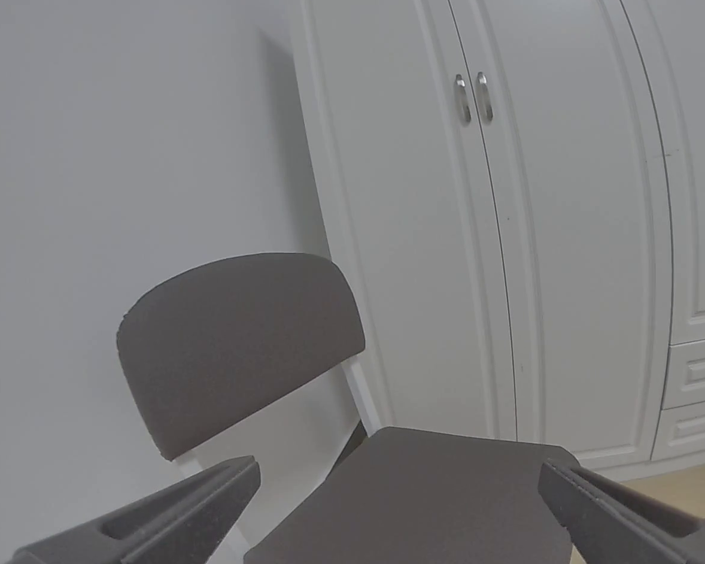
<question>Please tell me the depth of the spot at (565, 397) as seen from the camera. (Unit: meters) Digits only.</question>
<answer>0.607</answer>
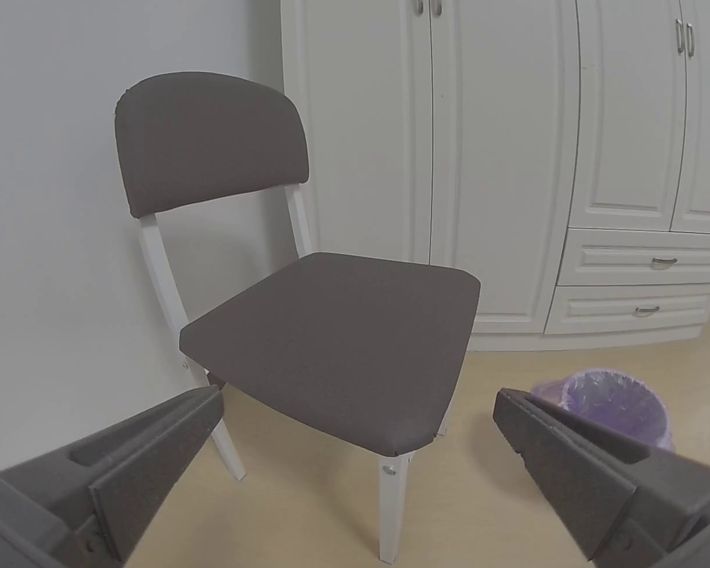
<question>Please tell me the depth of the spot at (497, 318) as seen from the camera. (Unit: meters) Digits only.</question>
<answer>0.901</answer>
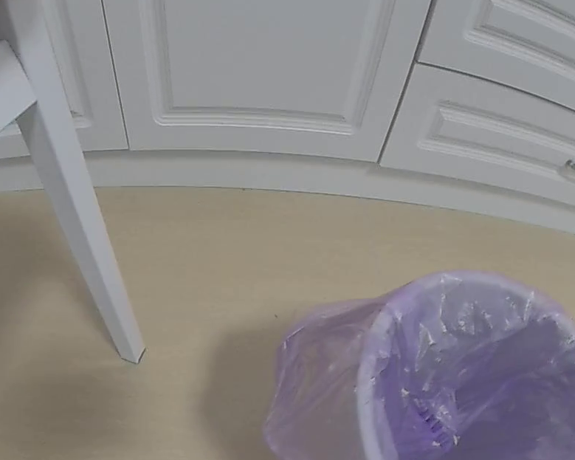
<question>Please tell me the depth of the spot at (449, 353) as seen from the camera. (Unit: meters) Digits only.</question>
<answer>0.298</answer>
